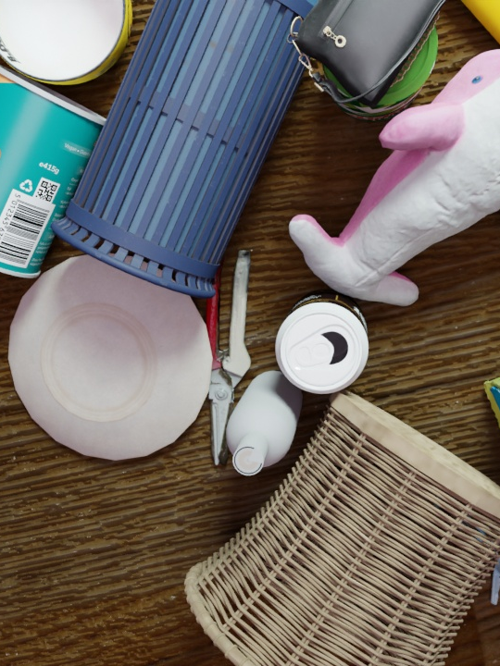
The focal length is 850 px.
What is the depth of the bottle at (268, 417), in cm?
67.7
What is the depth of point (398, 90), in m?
0.62
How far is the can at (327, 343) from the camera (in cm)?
69.9
